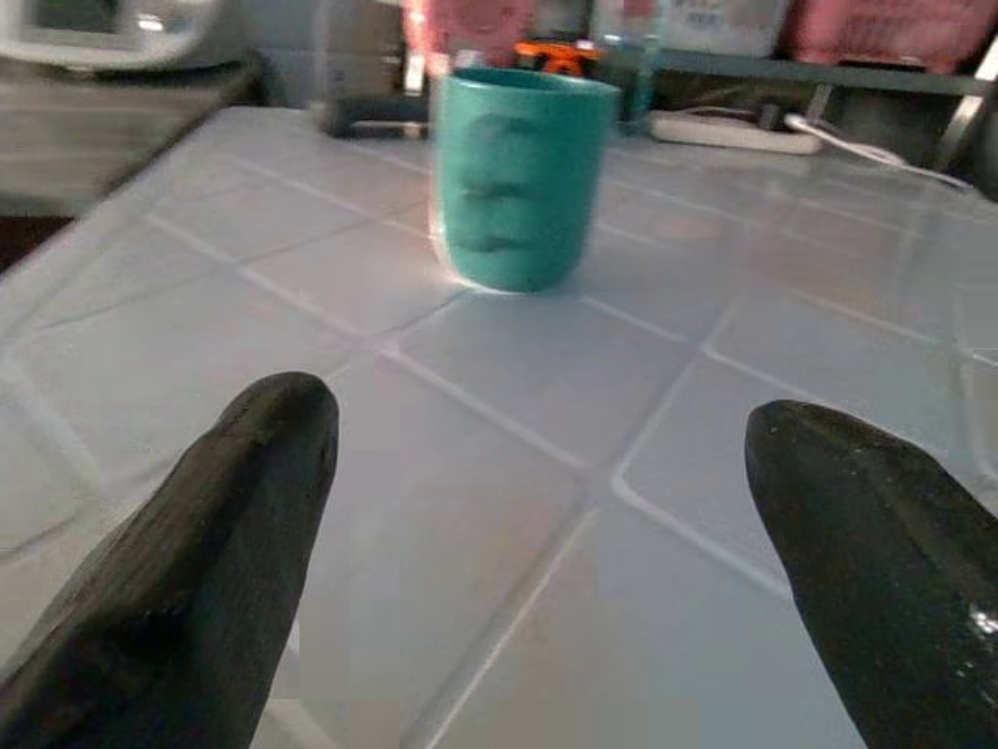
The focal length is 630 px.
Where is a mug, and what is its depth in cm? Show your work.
Position in the image: (510, 180)
Endpoints: (434, 167), (596, 193)
Size in the image = √((596 − 434)² + (193 − 167)²) = 164 px
True size ≈ 7.2 cm
Depth = focal length × true size ÷ size in the image = 630 × 7.2 ÷ 164 = 27.7 cm
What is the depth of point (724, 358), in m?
0.270
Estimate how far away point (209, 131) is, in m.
0.569
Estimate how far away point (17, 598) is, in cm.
14.3
